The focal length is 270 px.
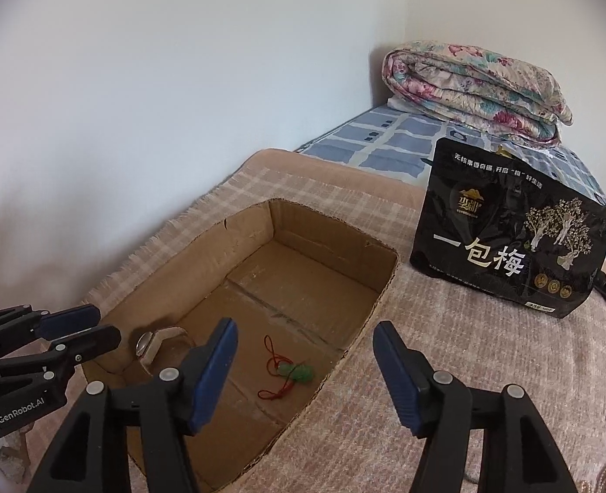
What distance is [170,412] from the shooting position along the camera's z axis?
0.056m

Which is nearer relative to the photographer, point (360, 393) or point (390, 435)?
point (390, 435)

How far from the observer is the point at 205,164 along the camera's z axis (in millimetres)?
425

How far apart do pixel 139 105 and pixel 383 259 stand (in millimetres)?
362

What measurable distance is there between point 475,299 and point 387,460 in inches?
7.66

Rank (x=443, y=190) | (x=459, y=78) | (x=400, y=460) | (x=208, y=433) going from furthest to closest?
(x=459, y=78) > (x=443, y=190) > (x=208, y=433) > (x=400, y=460)

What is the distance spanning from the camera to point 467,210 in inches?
8.91

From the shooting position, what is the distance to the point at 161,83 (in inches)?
11.46

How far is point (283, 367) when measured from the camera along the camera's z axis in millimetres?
210

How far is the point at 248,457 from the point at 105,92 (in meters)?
0.418

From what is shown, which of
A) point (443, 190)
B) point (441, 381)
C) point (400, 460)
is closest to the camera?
point (441, 381)

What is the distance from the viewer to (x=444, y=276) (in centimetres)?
28.1

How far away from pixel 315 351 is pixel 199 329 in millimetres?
117

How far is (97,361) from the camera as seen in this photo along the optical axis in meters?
0.173

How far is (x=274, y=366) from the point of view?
0.211 m

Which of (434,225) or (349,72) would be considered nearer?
(434,225)

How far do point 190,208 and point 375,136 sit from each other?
0.522m

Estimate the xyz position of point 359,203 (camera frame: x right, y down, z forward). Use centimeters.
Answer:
(8.3, -6.5, 39.1)

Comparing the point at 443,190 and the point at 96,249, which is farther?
the point at 96,249

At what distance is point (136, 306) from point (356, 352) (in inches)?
8.09

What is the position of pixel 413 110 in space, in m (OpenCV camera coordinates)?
(0.408, -0.506, 0.846)

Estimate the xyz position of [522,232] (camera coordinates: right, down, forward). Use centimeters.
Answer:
(22.0, -1.6, 20.3)

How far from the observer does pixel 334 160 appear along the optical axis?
1.799 feet
